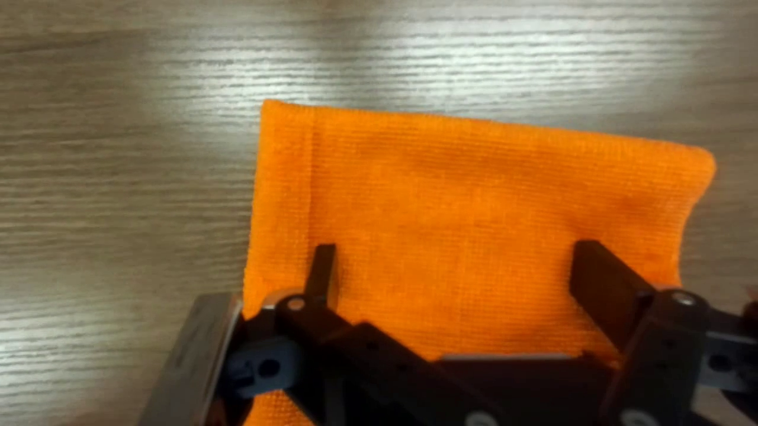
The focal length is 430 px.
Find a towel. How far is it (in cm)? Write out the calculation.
Location: (453, 202)
Edges: (251, 218), (677, 263)
Size in pixels = sqrt((677 - 251)**2 + (263 - 218)**2) = 428 px
Physical size ~ 15.9 cm
Depth = focal length * physical size / size in pixels = 430 * 15.9 / 428 = 16.0 cm
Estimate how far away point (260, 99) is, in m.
0.17
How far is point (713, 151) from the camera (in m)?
0.17
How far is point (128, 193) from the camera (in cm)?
17.6
